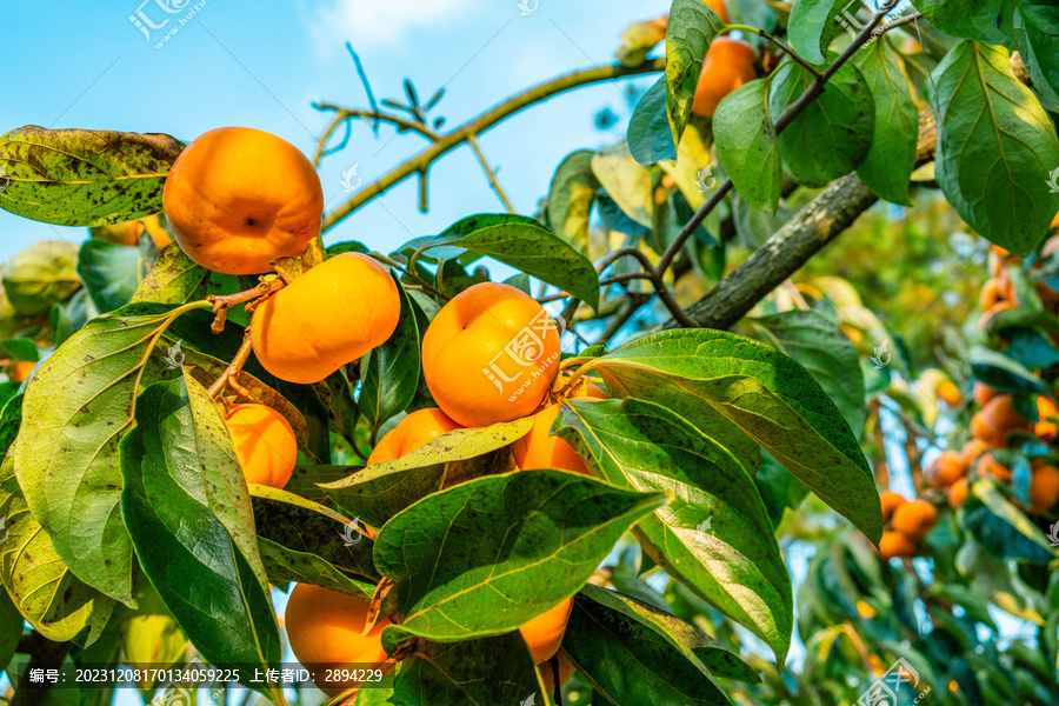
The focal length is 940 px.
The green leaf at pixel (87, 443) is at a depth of 37.4 centimetres.
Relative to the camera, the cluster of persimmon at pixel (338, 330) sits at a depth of 37.5 centimetres.
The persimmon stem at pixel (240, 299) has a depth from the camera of 38.6 centimetres.
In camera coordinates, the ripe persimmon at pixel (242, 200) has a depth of 37.8 centimetres.
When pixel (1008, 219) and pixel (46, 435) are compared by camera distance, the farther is pixel (1008, 219).
